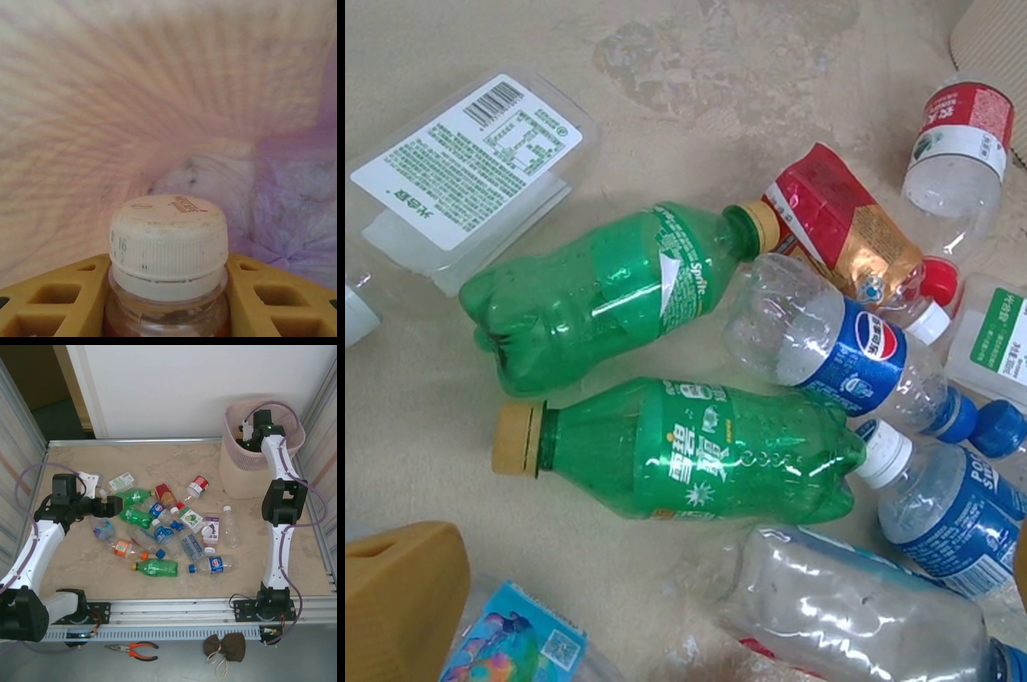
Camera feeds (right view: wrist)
The green bottle located at column 694, row 452 lies ahead of the gripper tips, along the gripper axis, by 4.3 inches.
Distance from the claw tips to the white label located at column 453, row 170 is estimated at 9.0 inches.
Seen from the wrist camera, the green bottle located at column 694, row 452 is offset from the fingertips by 0.6 inches to the left.
